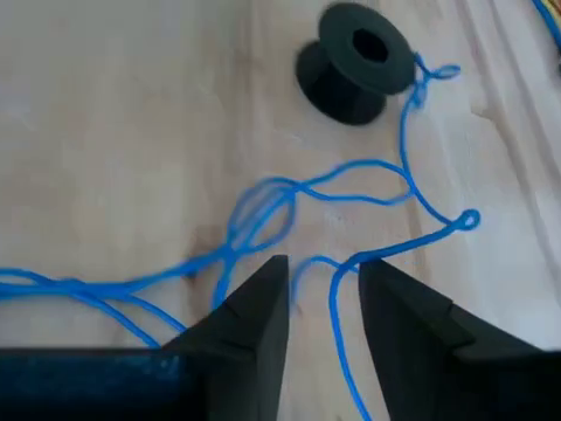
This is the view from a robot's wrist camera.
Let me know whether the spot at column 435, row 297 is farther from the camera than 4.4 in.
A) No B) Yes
A
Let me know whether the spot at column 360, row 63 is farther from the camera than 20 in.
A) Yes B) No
B
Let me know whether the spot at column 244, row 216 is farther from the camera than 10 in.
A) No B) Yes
A
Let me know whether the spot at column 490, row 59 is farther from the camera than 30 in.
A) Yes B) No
B
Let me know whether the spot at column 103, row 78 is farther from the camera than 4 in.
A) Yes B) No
A
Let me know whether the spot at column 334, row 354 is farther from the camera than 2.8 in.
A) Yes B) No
A
